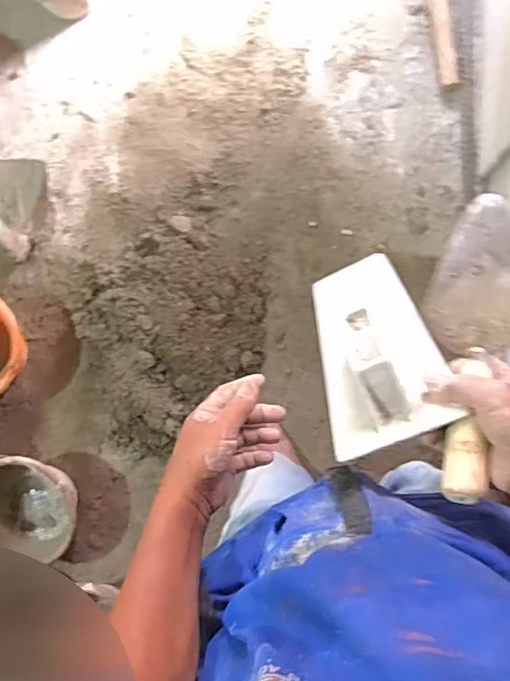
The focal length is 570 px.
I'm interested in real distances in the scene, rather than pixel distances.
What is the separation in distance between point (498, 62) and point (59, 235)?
997mm

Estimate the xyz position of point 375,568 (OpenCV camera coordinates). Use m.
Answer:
(0.076, 0.145, 0.346)

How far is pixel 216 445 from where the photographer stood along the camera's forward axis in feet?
1.66

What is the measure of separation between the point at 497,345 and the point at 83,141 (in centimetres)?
114.3

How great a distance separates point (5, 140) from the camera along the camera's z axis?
1.42 metres

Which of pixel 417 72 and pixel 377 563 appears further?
pixel 417 72

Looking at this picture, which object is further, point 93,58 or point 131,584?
point 93,58

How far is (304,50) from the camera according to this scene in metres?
1.39

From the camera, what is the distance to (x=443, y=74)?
4.396ft

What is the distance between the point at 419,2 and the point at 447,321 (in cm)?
108.2

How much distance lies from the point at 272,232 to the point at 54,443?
72.0 centimetres

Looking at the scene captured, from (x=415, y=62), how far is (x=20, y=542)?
1405mm

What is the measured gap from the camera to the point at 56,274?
1.39 m

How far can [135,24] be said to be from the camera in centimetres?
138.8

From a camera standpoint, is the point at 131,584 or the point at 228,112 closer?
the point at 131,584

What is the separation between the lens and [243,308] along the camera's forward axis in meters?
1.31

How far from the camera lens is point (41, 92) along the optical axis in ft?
4.65

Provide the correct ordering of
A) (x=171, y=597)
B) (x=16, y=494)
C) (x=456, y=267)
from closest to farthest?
(x=171, y=597)
(x=456, y=267)
(x=16, y=494)

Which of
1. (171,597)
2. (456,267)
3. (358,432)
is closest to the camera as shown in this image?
(171,597)

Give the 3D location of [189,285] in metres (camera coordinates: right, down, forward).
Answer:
(-0.150, -0.116, 1.305)

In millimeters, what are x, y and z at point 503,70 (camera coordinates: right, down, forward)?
(476, -506, 1201)

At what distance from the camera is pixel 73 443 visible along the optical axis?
1.33 m

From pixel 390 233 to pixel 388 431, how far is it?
926 mm
